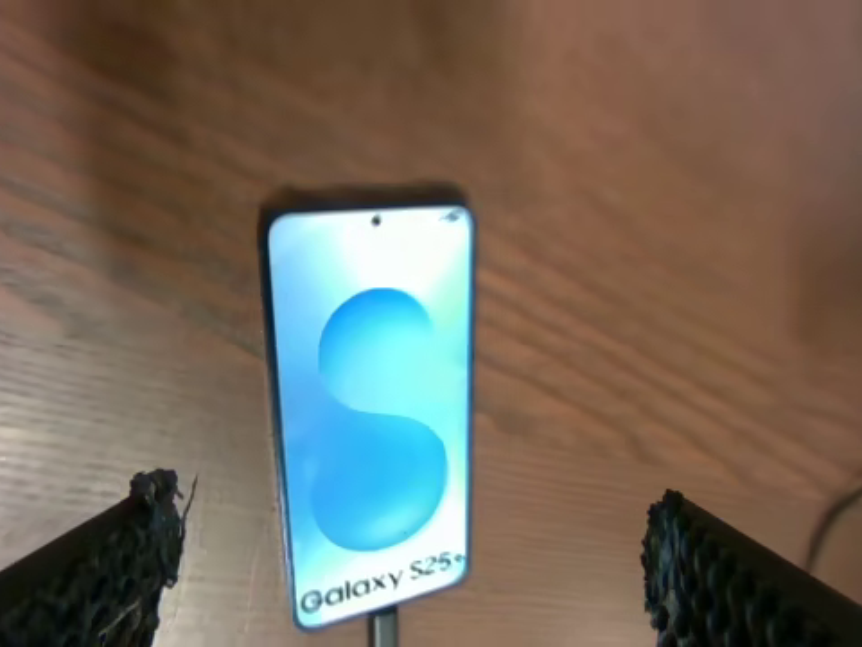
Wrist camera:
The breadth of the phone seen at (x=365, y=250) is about 7.4 cm.
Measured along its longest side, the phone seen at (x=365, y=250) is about 16.0 cm.
